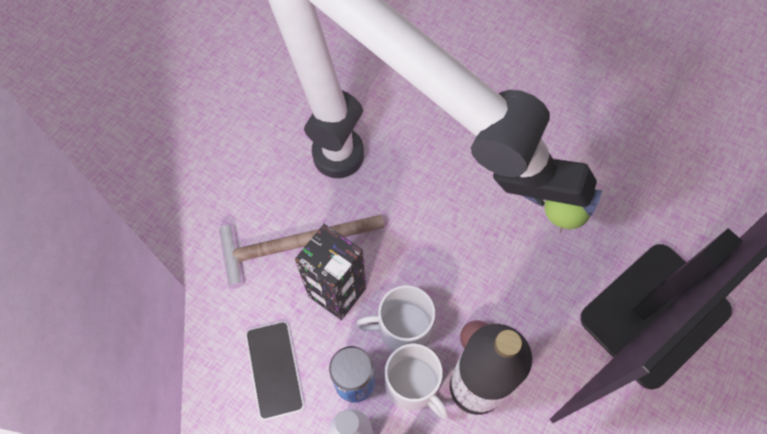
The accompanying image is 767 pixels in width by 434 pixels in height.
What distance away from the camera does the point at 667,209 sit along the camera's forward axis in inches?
47.57

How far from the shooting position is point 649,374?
1.078m

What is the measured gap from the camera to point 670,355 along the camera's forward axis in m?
1.091

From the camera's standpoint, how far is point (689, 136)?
4.167 ft

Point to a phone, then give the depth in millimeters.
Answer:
[274,371], 1085 millimeters

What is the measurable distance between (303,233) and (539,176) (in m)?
0.456

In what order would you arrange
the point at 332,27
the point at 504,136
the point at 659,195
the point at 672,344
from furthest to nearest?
the point at 332,27
the point at 659,195
the point at 504,136
the point at 672,344

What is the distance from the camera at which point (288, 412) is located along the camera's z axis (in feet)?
3.471

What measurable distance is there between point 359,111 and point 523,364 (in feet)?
1.696

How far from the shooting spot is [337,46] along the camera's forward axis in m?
1.358

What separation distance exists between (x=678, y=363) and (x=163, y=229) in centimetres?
90.9

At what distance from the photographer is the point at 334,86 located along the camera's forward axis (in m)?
1.034

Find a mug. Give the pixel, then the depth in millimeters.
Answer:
(402, 317), 1124 millimeters

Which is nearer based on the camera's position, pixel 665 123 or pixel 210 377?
pixel 210 377

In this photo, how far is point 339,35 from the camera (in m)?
1.370

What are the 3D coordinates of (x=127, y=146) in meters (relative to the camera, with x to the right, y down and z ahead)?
(-0.485, -0.133, 1.265)

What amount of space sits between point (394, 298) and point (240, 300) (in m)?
0.269

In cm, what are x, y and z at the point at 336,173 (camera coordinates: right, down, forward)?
(-8.6, -8.0, 121.2)
